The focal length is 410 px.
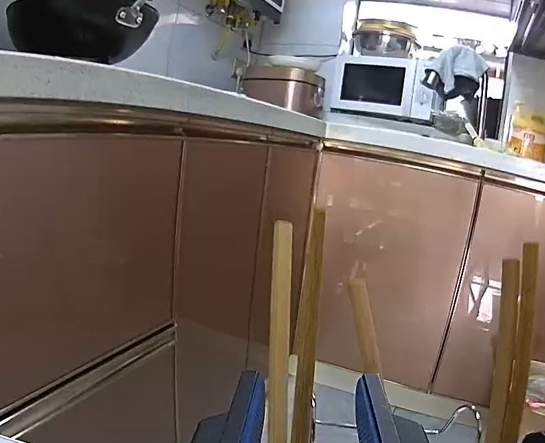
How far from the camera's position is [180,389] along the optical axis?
2.301ft

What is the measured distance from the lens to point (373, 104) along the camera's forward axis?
1543 millimetres

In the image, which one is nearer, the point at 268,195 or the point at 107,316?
the point at 107,316

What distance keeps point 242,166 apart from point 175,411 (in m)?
0.477

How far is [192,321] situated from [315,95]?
1.062 meters

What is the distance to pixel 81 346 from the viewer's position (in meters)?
0.472

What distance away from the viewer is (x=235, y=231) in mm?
798

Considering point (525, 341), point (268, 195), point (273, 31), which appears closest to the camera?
point (525, 341)

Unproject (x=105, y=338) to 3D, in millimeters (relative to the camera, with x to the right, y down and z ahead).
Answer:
(-232, 152, 511)

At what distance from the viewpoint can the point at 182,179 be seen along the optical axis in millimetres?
616

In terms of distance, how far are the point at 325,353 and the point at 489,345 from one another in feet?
1.622

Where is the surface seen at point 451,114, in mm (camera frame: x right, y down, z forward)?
(641, -408, 1365)

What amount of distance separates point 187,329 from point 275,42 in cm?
139.8

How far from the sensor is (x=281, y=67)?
4.694ft

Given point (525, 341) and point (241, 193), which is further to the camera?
point (241, 193)

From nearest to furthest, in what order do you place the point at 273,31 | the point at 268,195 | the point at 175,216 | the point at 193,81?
1. the point at 175,216
2. the point at 268,195
3. the point at 193,81
4. the point at 273,31

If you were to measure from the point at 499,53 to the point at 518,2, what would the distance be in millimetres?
514

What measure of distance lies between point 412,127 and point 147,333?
1.266 metres

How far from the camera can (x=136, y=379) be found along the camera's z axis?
57.7 cm

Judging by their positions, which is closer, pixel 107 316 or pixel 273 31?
pixel 107 316

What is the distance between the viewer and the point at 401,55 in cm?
152.9

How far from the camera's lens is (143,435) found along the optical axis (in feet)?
1.978

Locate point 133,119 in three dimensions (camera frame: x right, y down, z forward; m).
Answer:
(-0.177, -0.133, 0.491)
